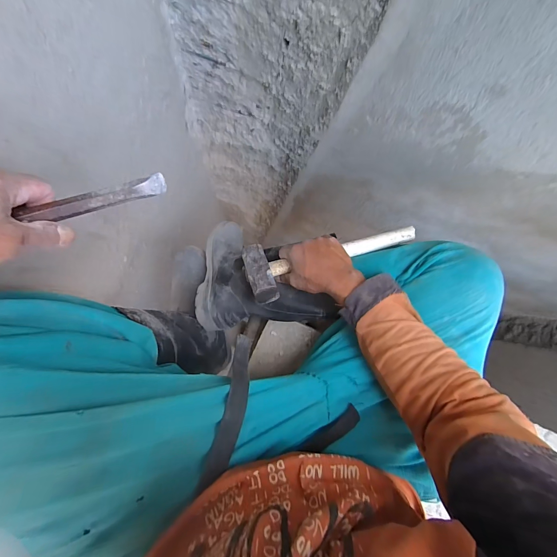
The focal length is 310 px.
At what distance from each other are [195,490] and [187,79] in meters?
0.665

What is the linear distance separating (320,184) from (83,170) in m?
0.588

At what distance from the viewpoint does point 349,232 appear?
1064mm

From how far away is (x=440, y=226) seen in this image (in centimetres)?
78.4

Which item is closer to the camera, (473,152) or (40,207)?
(40,207)

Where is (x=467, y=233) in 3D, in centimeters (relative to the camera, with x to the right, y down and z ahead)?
(48.4, -11.7, 77.4)

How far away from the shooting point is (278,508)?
264mm

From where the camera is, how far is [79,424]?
24.7 cm

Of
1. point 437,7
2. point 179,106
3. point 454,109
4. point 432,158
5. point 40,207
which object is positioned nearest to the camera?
point 40,207

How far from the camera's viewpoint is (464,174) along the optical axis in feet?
1.766

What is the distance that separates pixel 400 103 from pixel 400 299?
285 mm

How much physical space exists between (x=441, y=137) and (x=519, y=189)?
18.4 cm

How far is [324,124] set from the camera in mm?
562

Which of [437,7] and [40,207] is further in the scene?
[437,7]

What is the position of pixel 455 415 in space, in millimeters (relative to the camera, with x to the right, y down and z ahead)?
(182, 140, 313)

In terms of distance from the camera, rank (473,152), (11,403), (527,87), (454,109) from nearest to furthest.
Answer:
1. (11,403)
2. (527,87)
3. (454,109)
4. (473,152)

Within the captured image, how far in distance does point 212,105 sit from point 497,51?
51.8 centimetres

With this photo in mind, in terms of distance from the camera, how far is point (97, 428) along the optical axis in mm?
257

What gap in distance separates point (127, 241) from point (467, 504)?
64.6 centimetres

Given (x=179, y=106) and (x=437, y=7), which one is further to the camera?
(x=179, y=106)

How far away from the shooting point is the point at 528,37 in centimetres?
29.6

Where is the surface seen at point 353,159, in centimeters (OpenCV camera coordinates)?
(15.7, -24.8, 62.7)

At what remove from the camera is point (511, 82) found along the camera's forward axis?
0.347 m
